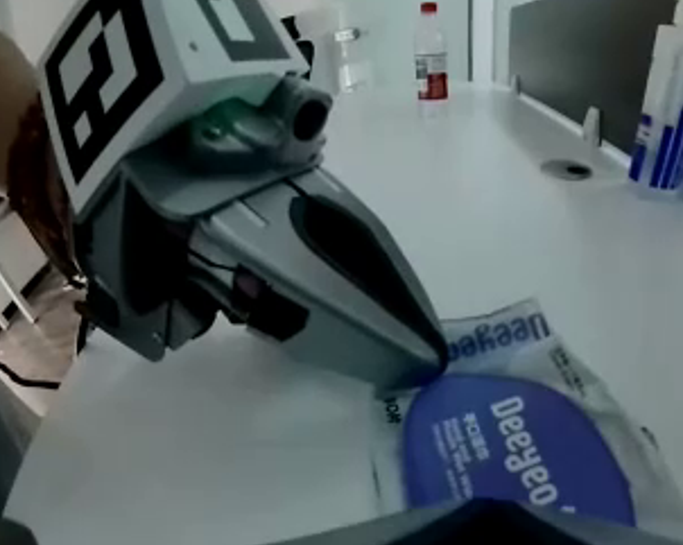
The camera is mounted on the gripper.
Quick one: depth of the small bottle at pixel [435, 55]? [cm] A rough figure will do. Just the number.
63
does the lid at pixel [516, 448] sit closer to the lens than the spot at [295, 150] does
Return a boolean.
true
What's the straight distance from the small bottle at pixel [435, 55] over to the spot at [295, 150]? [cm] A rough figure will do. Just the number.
63
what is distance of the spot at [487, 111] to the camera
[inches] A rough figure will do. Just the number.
27
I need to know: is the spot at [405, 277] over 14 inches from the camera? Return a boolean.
false
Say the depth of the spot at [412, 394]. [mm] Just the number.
151
